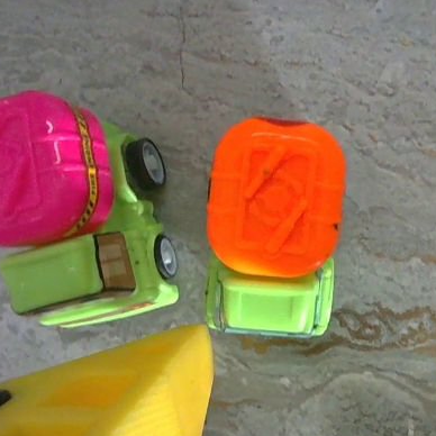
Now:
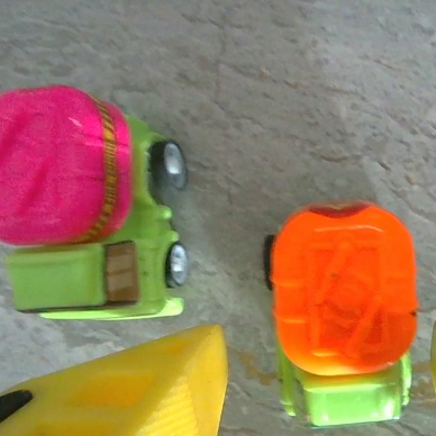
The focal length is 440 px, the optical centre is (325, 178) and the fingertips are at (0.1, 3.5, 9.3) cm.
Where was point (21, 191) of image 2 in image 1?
[6, 192]
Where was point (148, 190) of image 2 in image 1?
[129, 186]
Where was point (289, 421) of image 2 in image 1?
[288, 385]
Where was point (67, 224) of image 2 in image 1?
[55, 217]
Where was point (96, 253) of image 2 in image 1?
[86, 243]
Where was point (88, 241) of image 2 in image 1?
[76, 234]
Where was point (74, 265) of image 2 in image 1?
[67, 256]
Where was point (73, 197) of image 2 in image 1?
[57, 190]
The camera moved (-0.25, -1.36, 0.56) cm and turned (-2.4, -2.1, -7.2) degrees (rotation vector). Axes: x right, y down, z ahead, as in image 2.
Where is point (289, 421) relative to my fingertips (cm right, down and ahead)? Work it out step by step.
Match in image 1: (288, 385)
Lens distortion: small
Without the rotation = (288, 385) rotated by (2.4, 2.1, 7.2) degrees = (281, 357)
Disparity in y = 357 − 421 = -64 px
Pixels from centre = 357 − 178 = 179 px
Depth = (focal length × move down − pixels from centre × move ahead) / disparity = (440 × (-1.36) − 179 × 0.56) / (-64) = (-598.4 − 100.24) / (-64) = -698.64 / (-64) = 10.9 cm
Right of the camera = (x − centre x) × depth / focal length = (289 − 325) × 10.9 / 440 = -0.9 cm
Down from the camera = (y − centre y) × depth / focal length = (421 − 178) × 10.9 / 440 = 6.0 cm
Offset = (right, down, depth) − fingertips = (-0.9, 6.0, 10.9) − (0.1, 3.5, 9.3) = (-1.0, 2.5, 1.6) cm
Between the fingers? no
